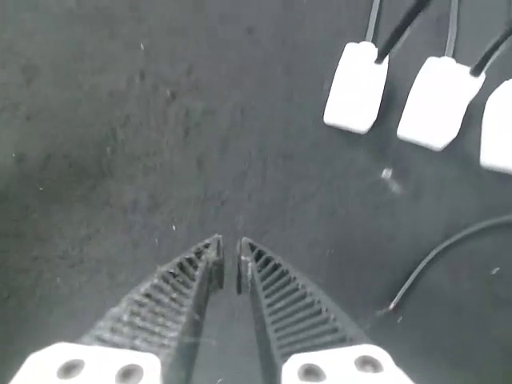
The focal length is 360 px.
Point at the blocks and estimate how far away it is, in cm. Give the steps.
Pixel: (356, 89)
Edges: (333, 79), (383, 93)
Size in the image = sqrt((383 - 333)**2 + (93 - 79)**2) = 52 px
Actual size ~ 3.2 cm
Distance from the camera = focal length * actual size / size in the image = 360 * 3.2 / 52 = 22.2 cm
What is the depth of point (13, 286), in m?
0.204
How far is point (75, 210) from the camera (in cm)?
21.6
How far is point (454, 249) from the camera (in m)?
0.196
